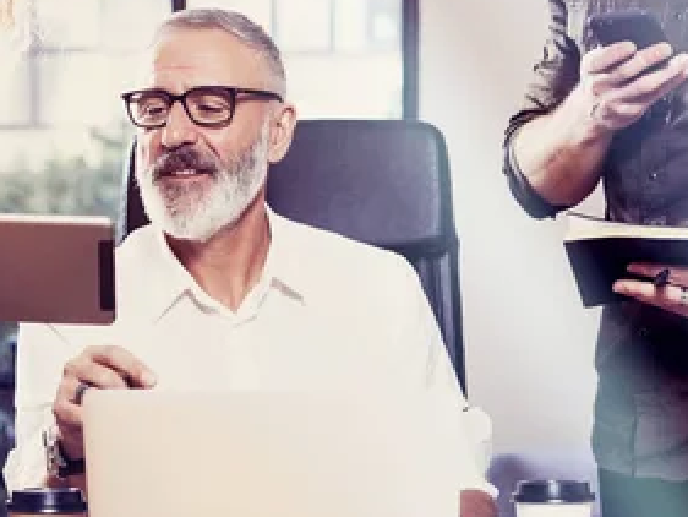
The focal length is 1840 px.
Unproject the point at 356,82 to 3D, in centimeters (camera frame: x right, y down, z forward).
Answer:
(3, -44, 458)

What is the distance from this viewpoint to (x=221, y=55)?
2686 millimetres

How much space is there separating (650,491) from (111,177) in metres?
2.39

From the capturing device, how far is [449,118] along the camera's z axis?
4.45m

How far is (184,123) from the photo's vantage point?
2.64m

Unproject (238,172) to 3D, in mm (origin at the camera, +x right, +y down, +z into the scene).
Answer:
(-152, -124, 2651)

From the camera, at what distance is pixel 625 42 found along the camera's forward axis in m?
2.39

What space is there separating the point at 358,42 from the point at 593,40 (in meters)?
2.16

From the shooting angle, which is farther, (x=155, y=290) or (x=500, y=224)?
(x=500, y=224)

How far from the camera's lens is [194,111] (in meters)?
2.65

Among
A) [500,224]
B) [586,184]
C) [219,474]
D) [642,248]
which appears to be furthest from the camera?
[500,224]

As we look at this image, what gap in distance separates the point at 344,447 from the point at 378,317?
114 centimetres

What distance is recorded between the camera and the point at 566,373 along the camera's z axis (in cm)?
443

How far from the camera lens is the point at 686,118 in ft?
8.43

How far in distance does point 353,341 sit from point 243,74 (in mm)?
441

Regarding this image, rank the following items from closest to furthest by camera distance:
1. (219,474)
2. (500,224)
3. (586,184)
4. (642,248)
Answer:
1. (219,474)
2. (642,248)
3. (586,184)
4. (500,224)

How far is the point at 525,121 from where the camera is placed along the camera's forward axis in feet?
9.10

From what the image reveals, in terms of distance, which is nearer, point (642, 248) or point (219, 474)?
point (219, 474)

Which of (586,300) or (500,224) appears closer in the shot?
(586,300)

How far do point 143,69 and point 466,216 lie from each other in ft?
6.12

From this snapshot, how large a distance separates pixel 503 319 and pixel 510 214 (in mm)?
253

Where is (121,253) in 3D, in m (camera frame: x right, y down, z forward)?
(-0.33, -0.01, 2.70)

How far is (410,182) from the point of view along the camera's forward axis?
283 centimetres
